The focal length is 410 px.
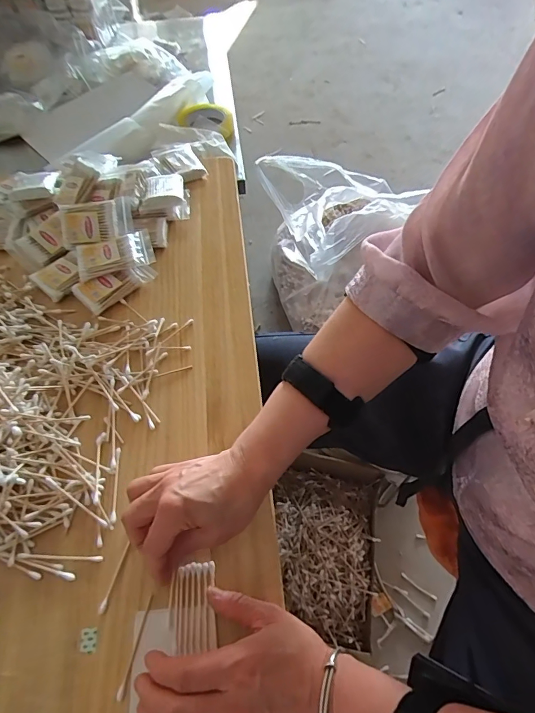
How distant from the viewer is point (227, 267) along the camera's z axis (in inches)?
22.02

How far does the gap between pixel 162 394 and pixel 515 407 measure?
332mm

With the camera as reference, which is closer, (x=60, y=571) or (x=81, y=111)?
(x=60, y=571)

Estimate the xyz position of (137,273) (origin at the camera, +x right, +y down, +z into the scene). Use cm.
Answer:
(-16.5, -10.5, 52.7)

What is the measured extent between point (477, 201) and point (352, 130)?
145.2 cm

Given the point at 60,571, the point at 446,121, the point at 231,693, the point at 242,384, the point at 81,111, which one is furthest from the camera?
the point at 446,121

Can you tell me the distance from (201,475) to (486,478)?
0.218 m

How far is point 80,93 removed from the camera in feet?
2.916

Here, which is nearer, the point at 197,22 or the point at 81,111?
the point at 81,111

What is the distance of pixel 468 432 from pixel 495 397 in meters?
0.079

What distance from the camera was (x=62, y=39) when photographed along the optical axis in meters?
0.906

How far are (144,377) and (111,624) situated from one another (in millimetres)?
231

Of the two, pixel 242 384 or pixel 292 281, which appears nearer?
pixel 242 384

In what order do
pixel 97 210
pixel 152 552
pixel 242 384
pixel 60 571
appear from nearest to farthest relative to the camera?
pixel 152 552
pixel 60 571
pixel 242 384
pixel 97 210

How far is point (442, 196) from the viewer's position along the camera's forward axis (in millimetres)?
282

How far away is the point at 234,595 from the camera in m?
0.337

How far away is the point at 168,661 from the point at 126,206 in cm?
51.9

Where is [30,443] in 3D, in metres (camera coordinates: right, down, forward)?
(-0.232, 0.085, 0.406)

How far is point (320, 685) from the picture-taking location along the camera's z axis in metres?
0.288

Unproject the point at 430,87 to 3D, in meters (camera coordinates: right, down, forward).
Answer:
(0.643, -1.062, 1.635)

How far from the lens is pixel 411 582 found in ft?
2.573

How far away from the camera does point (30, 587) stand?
35.2cm

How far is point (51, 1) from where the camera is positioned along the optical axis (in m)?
0.883
